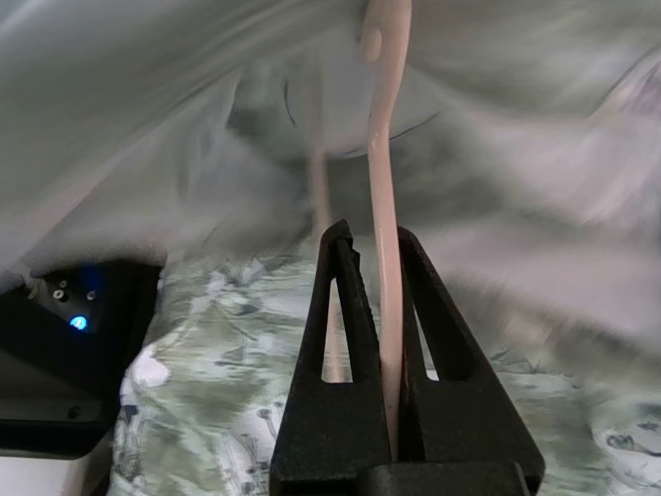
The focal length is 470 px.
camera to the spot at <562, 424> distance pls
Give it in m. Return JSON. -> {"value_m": 0.218}
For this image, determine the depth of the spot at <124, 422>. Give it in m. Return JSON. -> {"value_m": 0.361}
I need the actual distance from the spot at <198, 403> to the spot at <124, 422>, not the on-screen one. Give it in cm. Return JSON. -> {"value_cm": 9.5}
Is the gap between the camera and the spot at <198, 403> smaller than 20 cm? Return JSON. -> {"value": false}
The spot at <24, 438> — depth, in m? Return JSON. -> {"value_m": 0.417}
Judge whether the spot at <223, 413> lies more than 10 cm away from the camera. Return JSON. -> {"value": true}
